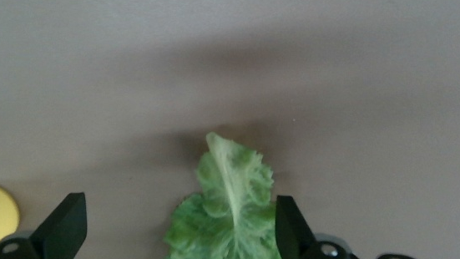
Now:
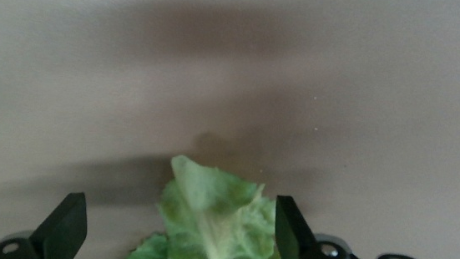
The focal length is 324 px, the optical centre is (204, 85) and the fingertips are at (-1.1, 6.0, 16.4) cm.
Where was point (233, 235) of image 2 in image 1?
[243, 186]
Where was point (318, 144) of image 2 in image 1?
[296, 129]
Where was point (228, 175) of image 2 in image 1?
[239, 146]
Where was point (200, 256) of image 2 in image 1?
[224, 204]
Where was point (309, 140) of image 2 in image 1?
[290, 126]
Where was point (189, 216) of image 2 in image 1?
[216, 176]
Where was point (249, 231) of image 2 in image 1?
[254, 186]
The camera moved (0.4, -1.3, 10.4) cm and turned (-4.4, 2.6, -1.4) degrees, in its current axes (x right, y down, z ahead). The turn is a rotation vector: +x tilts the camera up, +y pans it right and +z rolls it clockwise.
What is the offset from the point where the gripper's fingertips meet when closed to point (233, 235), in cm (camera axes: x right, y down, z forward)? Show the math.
In image 1: (243, 186)
Lens distortion: small
Without the rotation = (243, 186) rotated by (4.4, -2.6, 1.4) degrees = (225, 160)
Disparity in y = 160 - 235 = -75 px
Pixels from centre = 160 - 85 = 75 px
Depth = (focal length * move down - pixels from centre * move ahead) / disparity = (324 * (-1.3) - 75 * 10.4) / (-75) = (-421.2 - 780) / (-75) = -1201.2 / (-75) = 16.0 cm
Right of the camera = (x - centre x) * depth / focal length = (233 - 204) * 16.0 / 324 = 1.4 cm
Down from the camera = (y - centre y) * depth / focal length = (235 - 85) * 16.0 / 324 = 7.4 cm
Offset = (right, down, depth) - fingertips = (1.4, 7.4, 16.0) - (-1.1, 6.0, 16.4) = (2.5, 1.4, -0.4) cm
Would closing now pinch that exact spot? maybe
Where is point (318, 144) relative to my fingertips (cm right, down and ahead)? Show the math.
In image 1: (296, 129)
Lens distortion: small
Without the rotation = (296, 129) rotated by (4.4, -2.6, 1.4) degrees = (279, 106)
Disparity in x = 279 - 318 = -39 px
Pixels from centre = 279 - 204 = 75 px
Depth = (focal length * move right - pixels from centre * move ahead) / disparity = (324 * 0.4 - 75 * 10.4) / (-39) = (129.6 - 780) / (-39) = -650.4 / (-39) = 16.7 cm
Right of the camera = (x - centre x) * depth / focal length = (318 - 204) * 16.7 / 324 = 5.9 cm
Down from the camera = (y - centre y) * depth / focal length = (144 - 85) * 16.7 / 324 = 3.0 cm
Offset = (right, down, depth) - fingertips = (5.9, 3.0, 16.7) - (-1.1, 6.0, 16.4) = (7.0, -3.0, 0.3) cm
Would closing now pinch that exact spot? no
